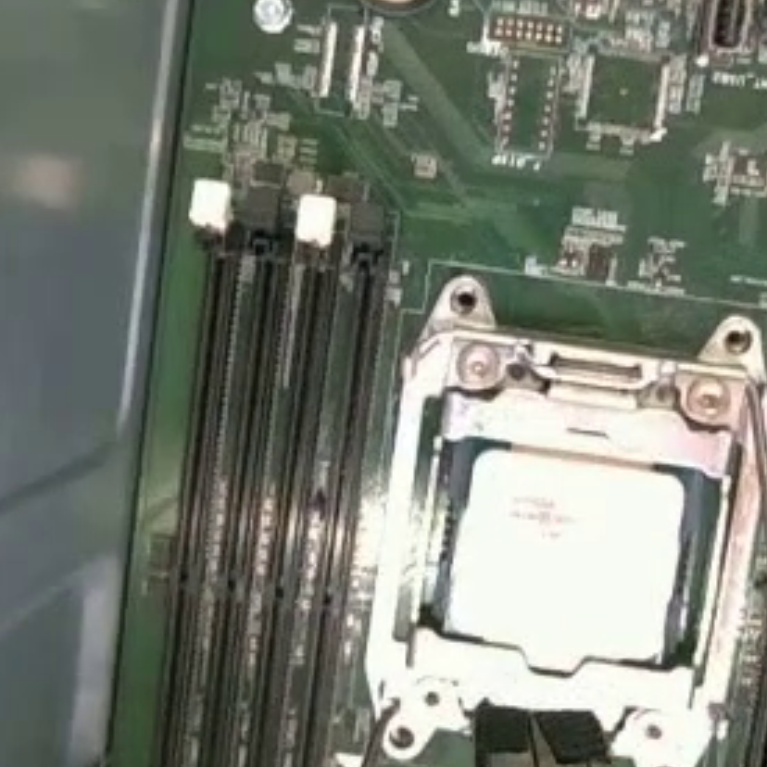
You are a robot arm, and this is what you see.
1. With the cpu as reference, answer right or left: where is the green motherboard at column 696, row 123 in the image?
right
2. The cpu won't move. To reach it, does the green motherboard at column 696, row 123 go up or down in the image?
down
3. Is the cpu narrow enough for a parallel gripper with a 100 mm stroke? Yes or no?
yes
